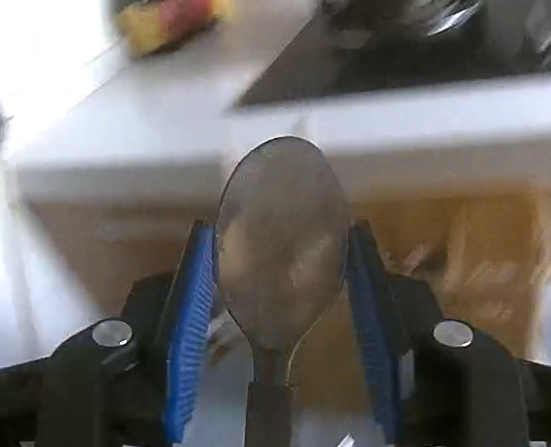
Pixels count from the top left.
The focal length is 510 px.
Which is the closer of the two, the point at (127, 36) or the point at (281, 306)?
the point at (281, 306)
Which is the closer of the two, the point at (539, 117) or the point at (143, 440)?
the point at (143, 440)
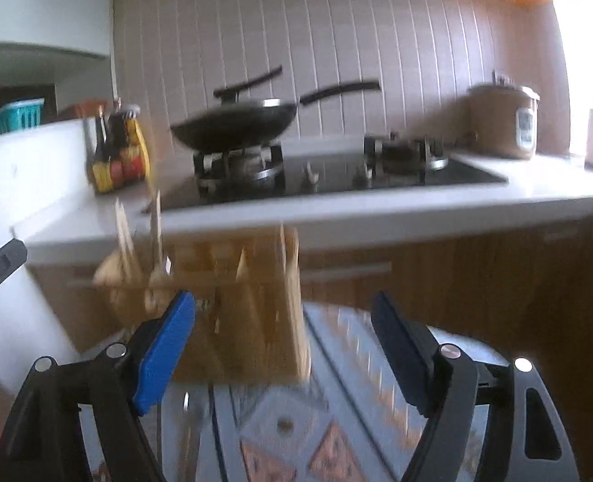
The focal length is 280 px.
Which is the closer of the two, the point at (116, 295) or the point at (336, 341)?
the point at (116, 295)
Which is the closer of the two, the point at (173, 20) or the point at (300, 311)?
the point at (300, 311)
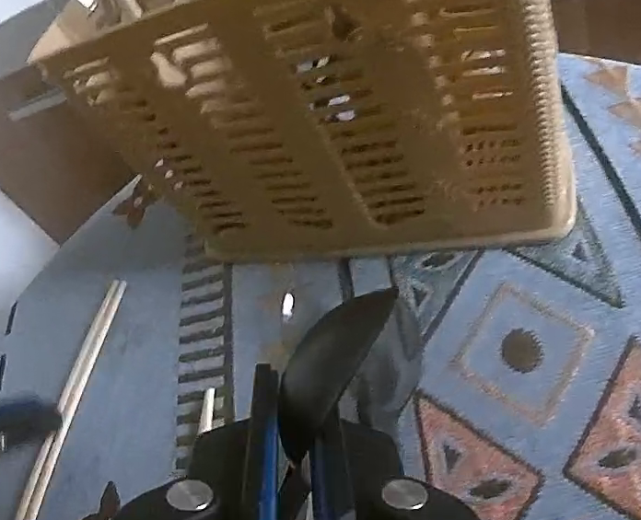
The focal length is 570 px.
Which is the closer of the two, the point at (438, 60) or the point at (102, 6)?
the point at (438, 60)
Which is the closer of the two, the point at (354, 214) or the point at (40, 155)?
the point at (354, 214)
